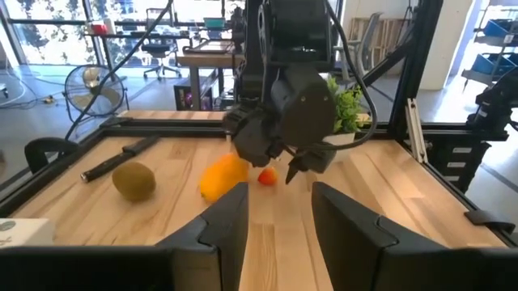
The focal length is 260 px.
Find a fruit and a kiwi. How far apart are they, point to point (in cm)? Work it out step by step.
Fruit: at (225, 173), depth ~ 43.1 cm
Kiwi: at (132, 176), depth ~ 41.3 cm
Difference in the image plane ~ 14.5 cm
Depth difference = 43.1 - 41.3 = 1.8 cm
Distance = sqrt(difference in the image plane**2 + depth difference**2) = sqrt(14.5**2 + 1.8**2) = 14.6 cm
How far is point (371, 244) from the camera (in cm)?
6.1
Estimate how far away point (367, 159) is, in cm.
55.9
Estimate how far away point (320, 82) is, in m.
0.26
